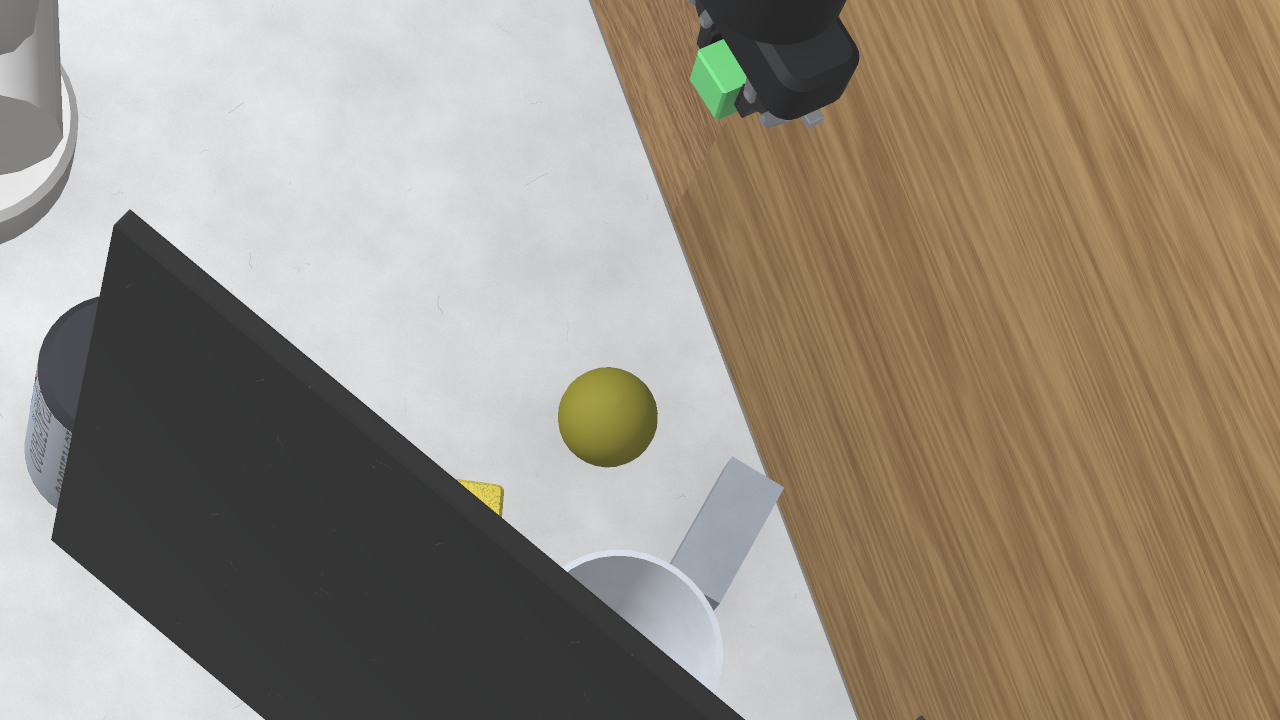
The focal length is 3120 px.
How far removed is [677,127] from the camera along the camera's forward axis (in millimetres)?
2642

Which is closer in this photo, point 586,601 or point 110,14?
point 586,601

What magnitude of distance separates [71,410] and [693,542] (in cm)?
32.0

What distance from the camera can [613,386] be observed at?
4.939 ft

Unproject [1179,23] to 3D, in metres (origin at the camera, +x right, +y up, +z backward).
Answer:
(0.307, 0.191, -1.773)

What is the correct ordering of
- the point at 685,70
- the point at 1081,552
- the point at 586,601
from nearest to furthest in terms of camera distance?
1. the point at 586,601
2. the point at 1081,552
3. the point at 685,70

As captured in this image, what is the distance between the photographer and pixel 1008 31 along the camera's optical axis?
196.7 cm

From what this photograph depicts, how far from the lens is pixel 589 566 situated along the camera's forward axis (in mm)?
1410

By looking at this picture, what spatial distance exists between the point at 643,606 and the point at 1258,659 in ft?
1.823

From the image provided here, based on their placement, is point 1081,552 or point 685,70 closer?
point 1081,552

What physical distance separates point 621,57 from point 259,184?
1127 millimetres

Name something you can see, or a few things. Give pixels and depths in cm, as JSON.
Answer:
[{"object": "block", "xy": [726, 529], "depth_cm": 152.6}]

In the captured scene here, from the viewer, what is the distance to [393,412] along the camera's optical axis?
1.526 m

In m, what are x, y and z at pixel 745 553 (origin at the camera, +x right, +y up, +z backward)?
(0.052, -0.095, -1.523)

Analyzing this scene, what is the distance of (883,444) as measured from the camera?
7.539 feet

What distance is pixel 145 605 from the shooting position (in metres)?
1.287

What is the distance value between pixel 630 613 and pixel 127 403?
387 mm

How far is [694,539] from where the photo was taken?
4.986ft
